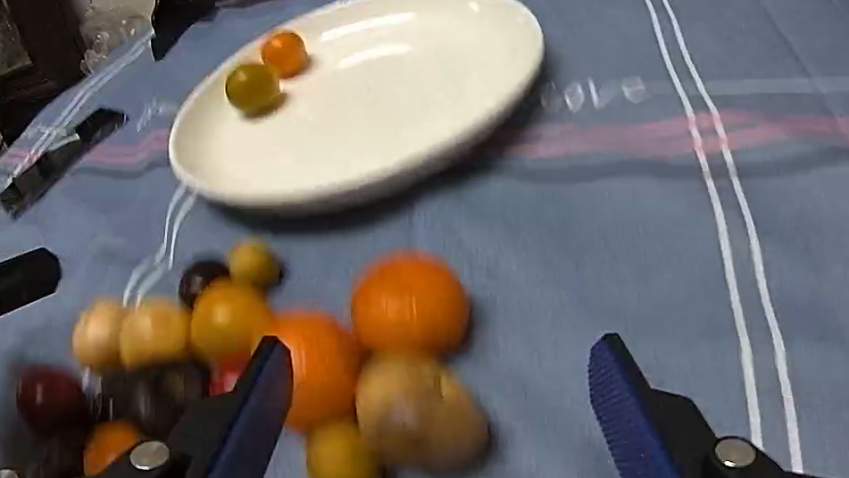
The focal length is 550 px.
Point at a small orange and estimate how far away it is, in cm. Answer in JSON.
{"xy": [408, 300], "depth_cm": 19.4}
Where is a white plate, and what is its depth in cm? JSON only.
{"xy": [413, 74], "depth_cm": 37.4}
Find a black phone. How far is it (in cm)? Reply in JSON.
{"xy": [27, 188], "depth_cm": 41.2}
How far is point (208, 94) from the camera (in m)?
0.389
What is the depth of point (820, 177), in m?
0.215
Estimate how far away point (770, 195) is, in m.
0.220
